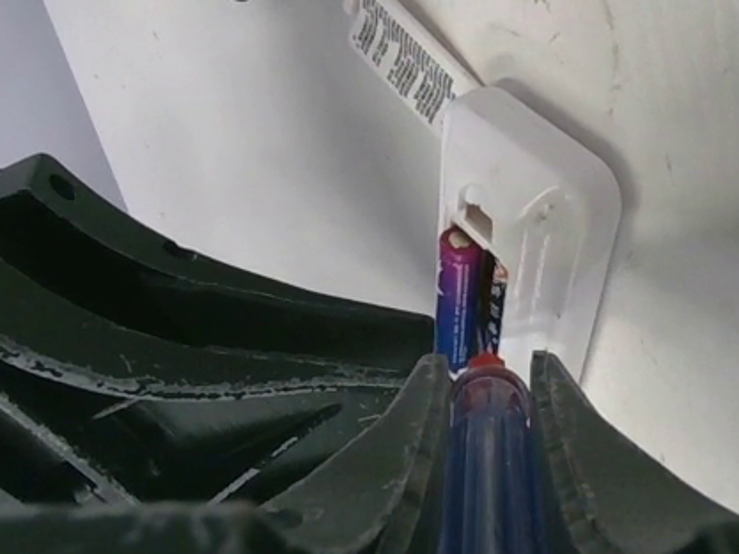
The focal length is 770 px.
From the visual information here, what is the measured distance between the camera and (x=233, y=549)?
0.112 ft

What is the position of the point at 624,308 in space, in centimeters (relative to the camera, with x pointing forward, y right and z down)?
(17.6, 6.1, 0.8)

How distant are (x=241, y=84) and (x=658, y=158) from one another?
234 mm

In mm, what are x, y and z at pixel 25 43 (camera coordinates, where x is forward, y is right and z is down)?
(670, -271, -188)

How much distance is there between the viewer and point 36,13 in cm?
66.7

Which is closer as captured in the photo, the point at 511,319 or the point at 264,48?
the point at 511,319

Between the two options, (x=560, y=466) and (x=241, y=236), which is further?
(x=241, y=236)

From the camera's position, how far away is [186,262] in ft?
0.707

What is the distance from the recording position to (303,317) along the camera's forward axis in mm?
220

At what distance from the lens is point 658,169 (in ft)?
0.492

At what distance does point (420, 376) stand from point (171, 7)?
1.047 feet

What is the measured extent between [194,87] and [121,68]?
14.9 centimetres

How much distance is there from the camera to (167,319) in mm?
216

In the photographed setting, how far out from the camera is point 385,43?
21.7cm

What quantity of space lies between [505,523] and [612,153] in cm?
9.2

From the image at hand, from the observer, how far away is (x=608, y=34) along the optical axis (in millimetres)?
149

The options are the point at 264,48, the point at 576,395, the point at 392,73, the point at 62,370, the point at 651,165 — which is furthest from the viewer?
the point at 264,48

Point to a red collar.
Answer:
(488, 365)
